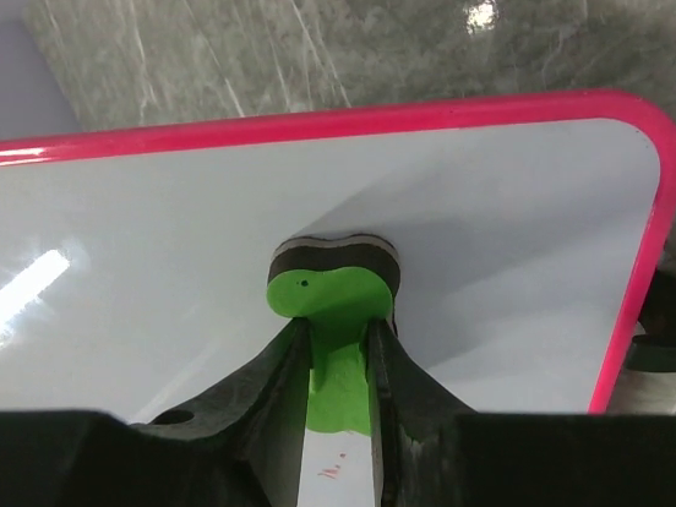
What's the depth of the spot at 579,257 in this frame? Answer in cm. Return JSON. -> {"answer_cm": 13.6}
depth from camera for the spot at 561,76
Answer in cm. Return JSON. -> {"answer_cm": 14.8}
At what distance from the camera does the spot at 332,304 appear? Answer in cm. Return JSON. -> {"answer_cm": 13.6}
How long would a straight line from the spot at 561,76 to the spot at 579,257 be? Answer in cm. Return JSON. -> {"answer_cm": 5.8}
